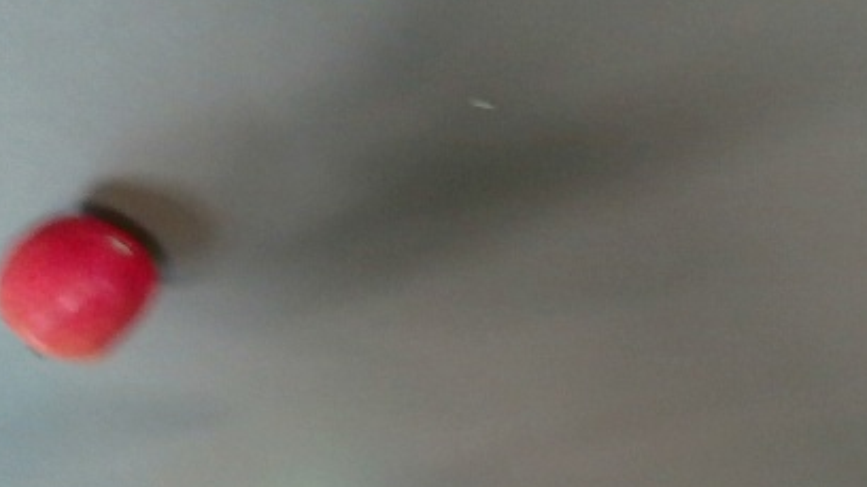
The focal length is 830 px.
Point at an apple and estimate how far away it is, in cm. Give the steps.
Location: (75, 286)
Endpoints: (22, 338), (127, 232)
Span in pixels = sqrt((127 - 22)^2 + (338 - 232)^2) = 149 px
Actual span: about 7.4 cm
Depth = focal length * actual span / span in pixels = 830 * 7.4 / 149 = 41.2 cm
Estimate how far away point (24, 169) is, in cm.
43.6
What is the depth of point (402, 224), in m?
0.42
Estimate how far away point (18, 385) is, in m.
0.59
